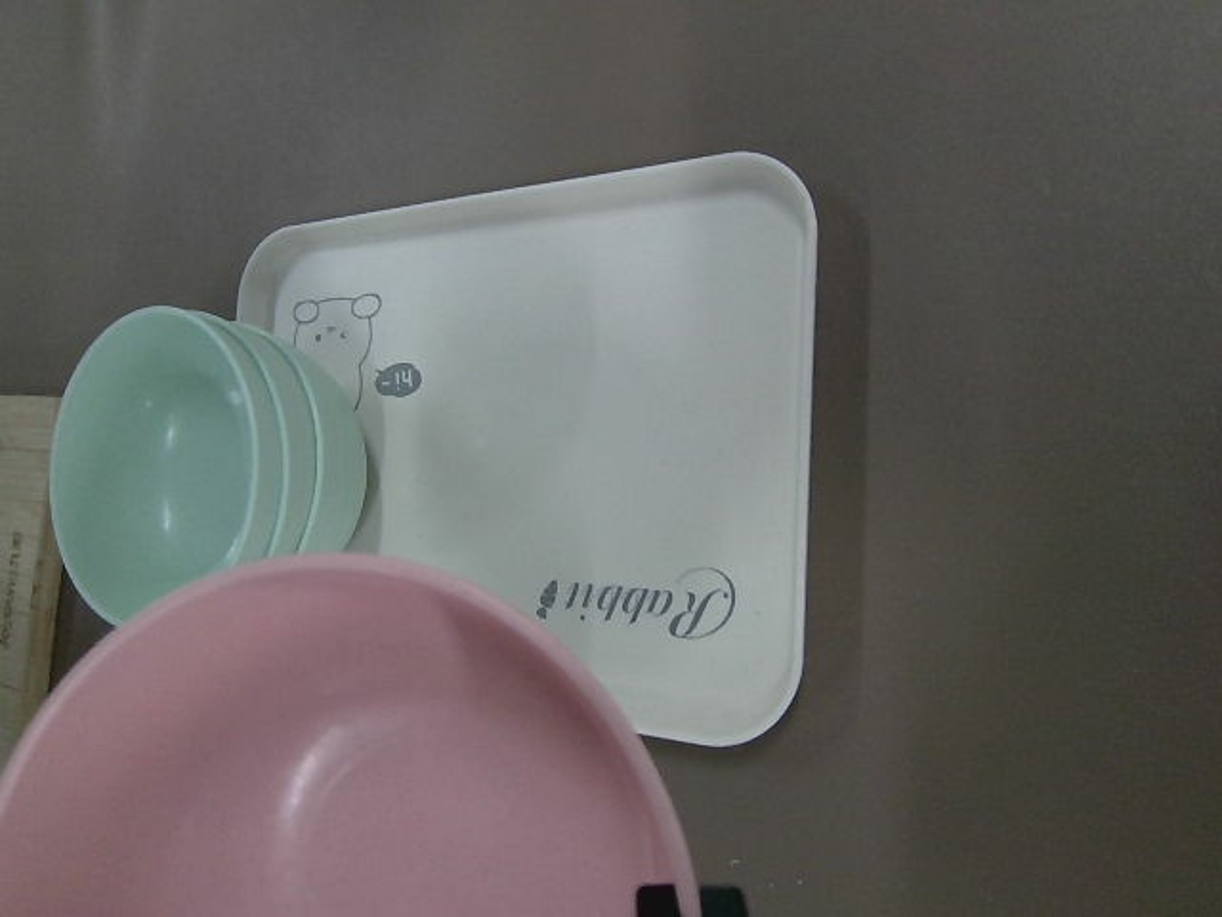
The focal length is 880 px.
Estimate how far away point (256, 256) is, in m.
0.460
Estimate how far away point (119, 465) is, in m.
0.405
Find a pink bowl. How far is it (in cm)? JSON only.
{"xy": [325, 734], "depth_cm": 19.5}
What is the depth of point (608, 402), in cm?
36.5
